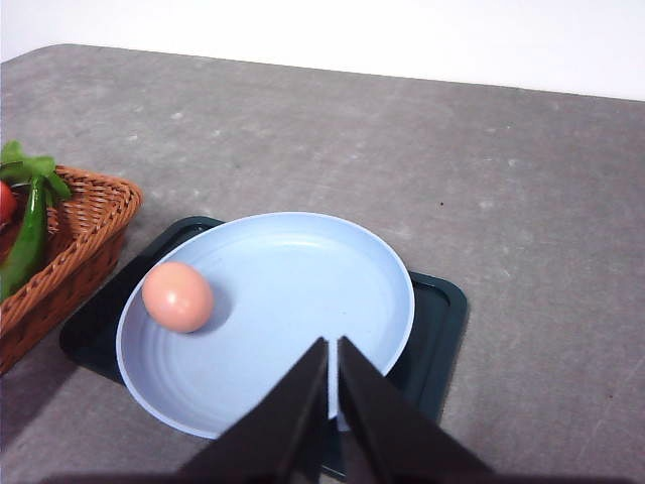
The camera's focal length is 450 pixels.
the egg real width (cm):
5.2
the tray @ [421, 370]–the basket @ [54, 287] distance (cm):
24.5
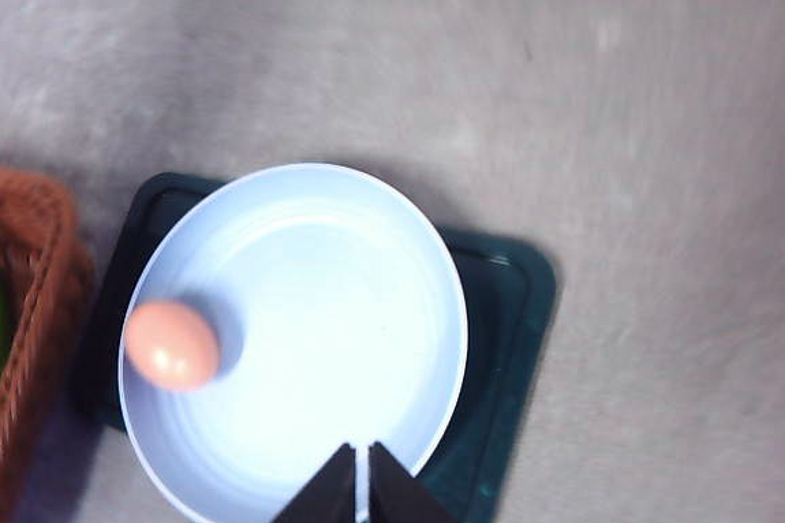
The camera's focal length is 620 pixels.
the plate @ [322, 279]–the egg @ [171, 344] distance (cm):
8.8
